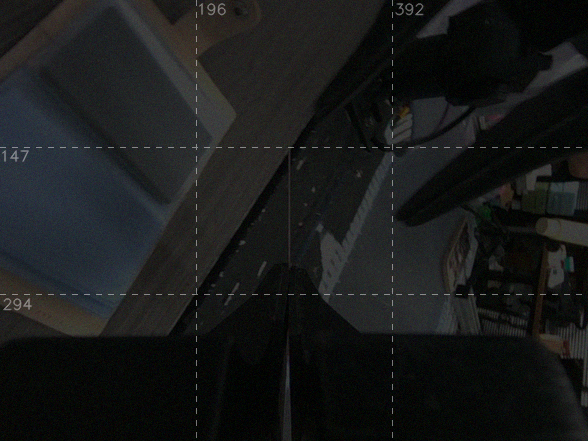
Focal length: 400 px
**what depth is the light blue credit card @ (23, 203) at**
16.0 cm

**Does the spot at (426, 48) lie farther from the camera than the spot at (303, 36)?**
Yep

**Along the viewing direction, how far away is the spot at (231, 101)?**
26.0 cm

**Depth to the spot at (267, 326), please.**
8.4 cm

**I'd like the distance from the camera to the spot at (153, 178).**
20.6 cm

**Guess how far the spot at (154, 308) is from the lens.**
22.2 cm

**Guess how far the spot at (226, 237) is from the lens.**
26.4 cm

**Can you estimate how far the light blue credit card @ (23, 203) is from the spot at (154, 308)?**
8.9 cm

